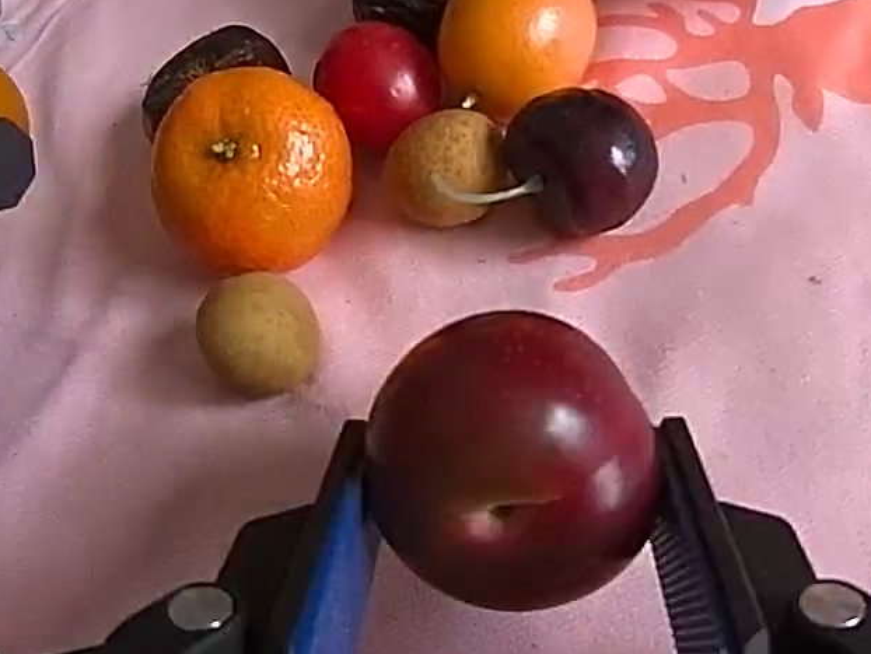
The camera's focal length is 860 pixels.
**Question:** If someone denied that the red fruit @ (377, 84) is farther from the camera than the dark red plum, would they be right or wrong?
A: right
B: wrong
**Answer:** B

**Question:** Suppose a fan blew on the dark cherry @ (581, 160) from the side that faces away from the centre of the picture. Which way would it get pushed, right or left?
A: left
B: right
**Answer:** A

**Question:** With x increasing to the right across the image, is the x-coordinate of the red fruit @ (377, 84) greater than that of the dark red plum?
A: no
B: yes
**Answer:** A

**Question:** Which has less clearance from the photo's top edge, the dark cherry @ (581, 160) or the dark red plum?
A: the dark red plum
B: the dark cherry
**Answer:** B

